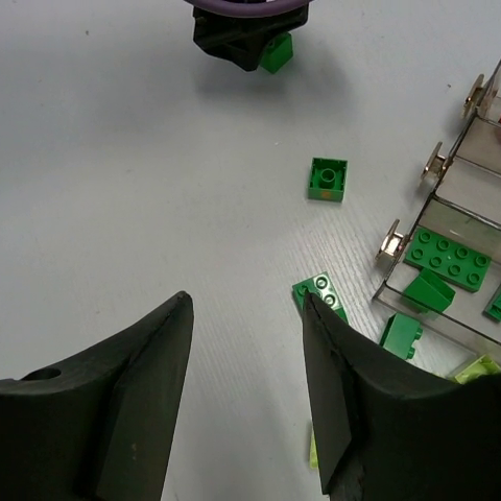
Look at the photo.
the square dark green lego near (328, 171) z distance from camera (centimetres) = 36.8
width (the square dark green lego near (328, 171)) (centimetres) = 3.1
